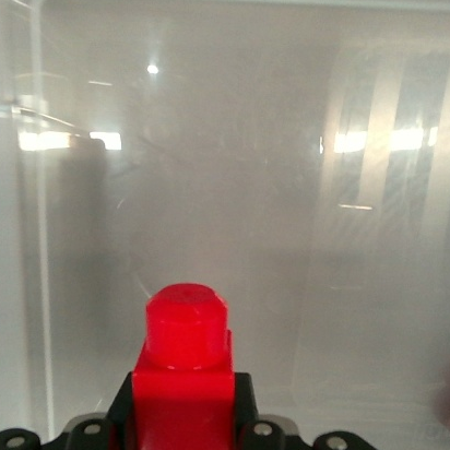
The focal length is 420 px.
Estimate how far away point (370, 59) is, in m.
0.21
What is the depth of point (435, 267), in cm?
23.2
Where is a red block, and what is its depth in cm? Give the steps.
Location: (185, 387)
Edges: (131, 379), (234, 379)
Span in the image = 234 − 131 = 103 px
True span ≈ 3.2 cm
Depth = focal length × true span ÷ span in the image = 420 × 3.2 ÷ 103 = 13.0 cm
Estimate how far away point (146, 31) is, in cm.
21.0
